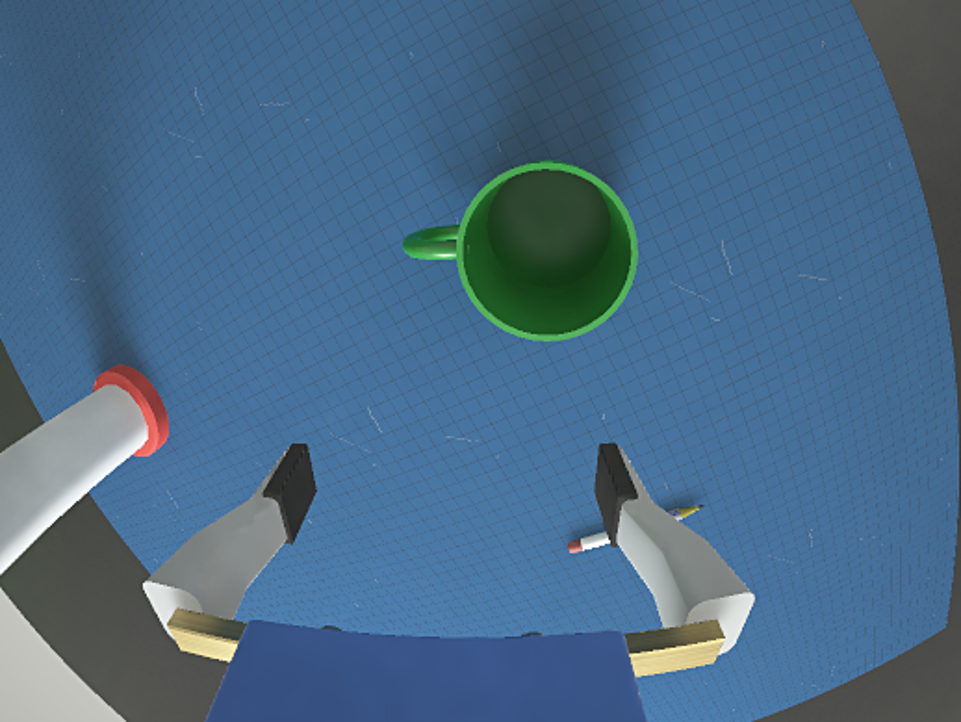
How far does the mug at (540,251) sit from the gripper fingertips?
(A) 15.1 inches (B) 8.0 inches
(B)
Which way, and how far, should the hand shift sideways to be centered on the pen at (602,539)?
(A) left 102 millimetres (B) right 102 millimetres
(B)
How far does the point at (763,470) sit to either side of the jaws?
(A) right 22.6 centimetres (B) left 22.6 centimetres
(A)
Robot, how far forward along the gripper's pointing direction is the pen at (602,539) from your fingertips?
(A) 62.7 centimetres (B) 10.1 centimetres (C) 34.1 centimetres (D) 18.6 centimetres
(D)
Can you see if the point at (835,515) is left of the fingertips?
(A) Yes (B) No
(B)
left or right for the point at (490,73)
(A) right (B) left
(A)
